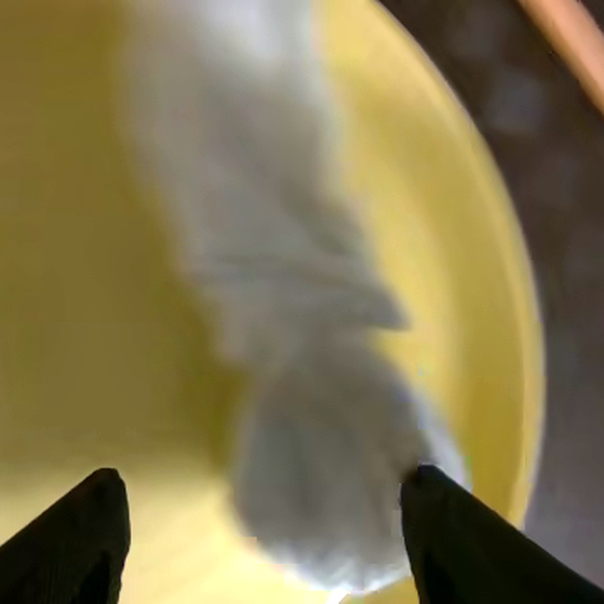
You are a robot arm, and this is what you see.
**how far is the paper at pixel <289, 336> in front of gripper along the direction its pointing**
2.7 cm

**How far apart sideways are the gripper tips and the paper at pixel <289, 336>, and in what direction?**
right by 0.7 cm

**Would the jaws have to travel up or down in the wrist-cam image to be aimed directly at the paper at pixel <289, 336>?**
up

